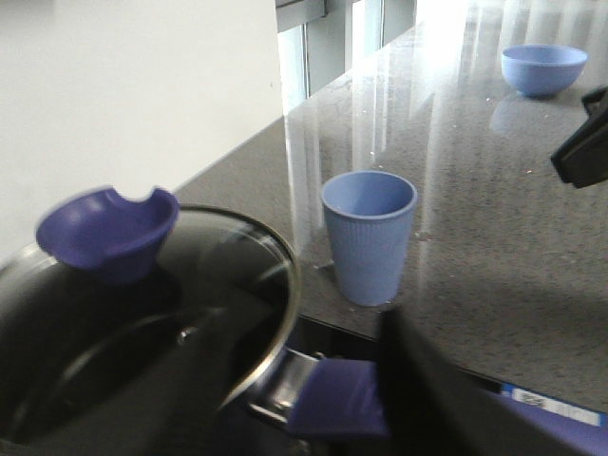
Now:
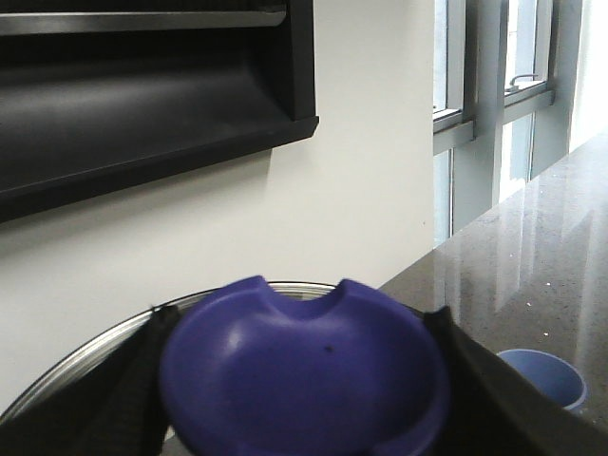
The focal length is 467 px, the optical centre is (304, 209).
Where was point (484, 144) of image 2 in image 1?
[335, 21]
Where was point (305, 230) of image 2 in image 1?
[123, 78]
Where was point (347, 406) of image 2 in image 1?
moved
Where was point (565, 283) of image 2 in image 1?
[406, 132]
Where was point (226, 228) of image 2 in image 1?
[3, 64]
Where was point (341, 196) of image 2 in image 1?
[166, 40]
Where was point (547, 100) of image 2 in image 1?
out of view
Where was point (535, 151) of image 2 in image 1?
[385, 36]
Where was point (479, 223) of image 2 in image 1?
[329, 89]
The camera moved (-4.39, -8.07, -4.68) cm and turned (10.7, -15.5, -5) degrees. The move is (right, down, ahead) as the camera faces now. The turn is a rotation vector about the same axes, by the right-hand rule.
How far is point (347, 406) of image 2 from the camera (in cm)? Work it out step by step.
In image 1: it moved, so can't triangulate
Depth by eye ~ 8.8 cm
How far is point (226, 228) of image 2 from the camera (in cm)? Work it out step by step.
In image 1: (3, 64)
Lens distortion: small
Corrected for the turn = (3, 64) rotated by (-10.7, 15.5, 5) degrees = (174, 150)
Parallax in y = 150 - 228 = -78 px
Pixels from centre = 150 - 209 = -59 px
Depth = (focal length * move down - pixels from centre * move ahead) / parallax = (467 * (-8.07) - (-59) * (-4.68)) / (-78) = (-3768.69 - 276.12) / (-78) = -4044.81 / (-78) = 51.9 cm
